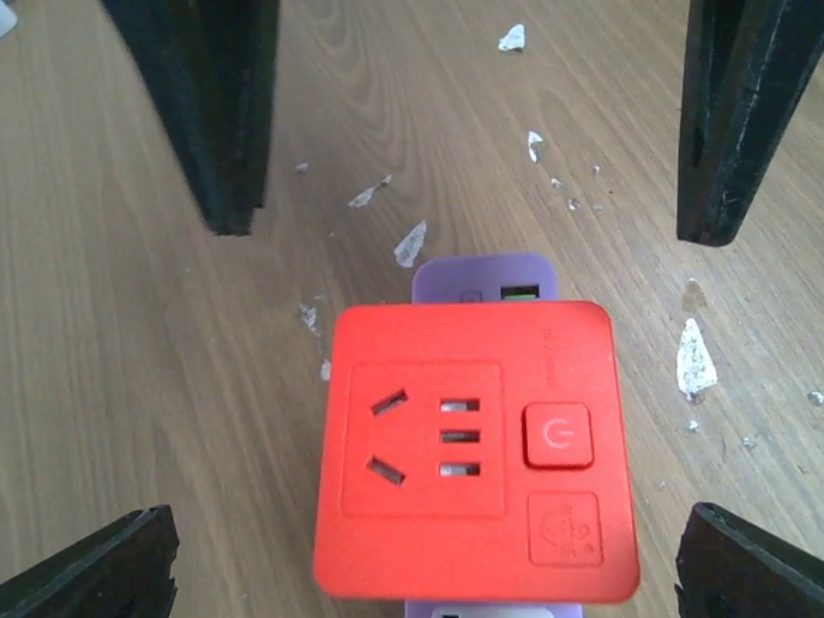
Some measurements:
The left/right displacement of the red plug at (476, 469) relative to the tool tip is 1.0 cm right.
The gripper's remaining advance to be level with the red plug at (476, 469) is 1.5 cm.
